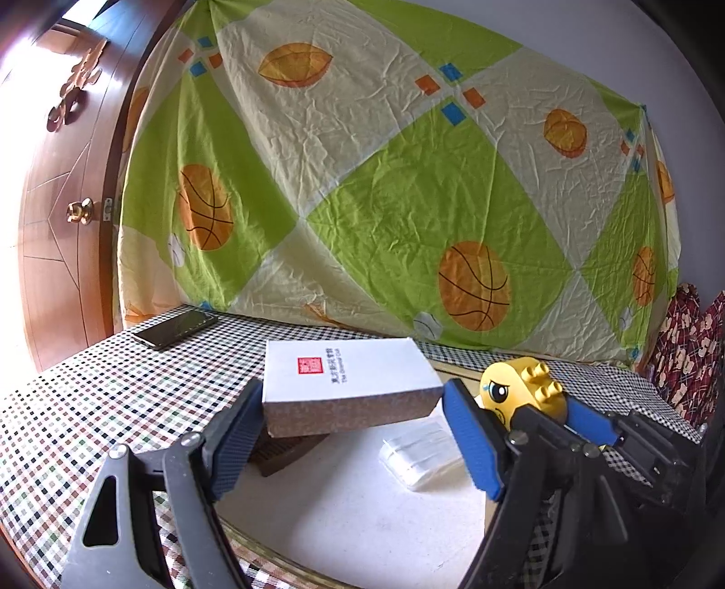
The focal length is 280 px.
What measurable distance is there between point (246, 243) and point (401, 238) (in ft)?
0.90

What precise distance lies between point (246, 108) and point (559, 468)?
594 mm

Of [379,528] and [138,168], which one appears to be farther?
[138,168]

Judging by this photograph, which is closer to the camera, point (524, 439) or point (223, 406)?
point (524, 439)

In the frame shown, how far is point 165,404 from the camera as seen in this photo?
0.23 m

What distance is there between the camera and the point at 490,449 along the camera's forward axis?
69 millimetres

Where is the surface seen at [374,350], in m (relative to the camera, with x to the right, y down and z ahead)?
(0.010, 0.020, 0.132)

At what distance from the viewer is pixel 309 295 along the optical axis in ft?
1.64

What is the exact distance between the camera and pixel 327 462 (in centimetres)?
20.8

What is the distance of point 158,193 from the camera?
0.43m

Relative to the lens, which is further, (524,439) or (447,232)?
(447,232)

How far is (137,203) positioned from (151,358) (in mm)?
358

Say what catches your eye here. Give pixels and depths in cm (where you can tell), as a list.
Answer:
- brown wooden door [63,204]
- red stamp [310,366]: 11.7 cm
- clear plastic packet [422,458]

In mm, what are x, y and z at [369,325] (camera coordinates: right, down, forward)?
(29, 29, 523)

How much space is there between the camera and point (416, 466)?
0.639 ft

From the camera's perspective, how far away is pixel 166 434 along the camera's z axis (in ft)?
0.64

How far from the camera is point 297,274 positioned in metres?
0.49

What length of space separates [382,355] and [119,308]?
65.6cm
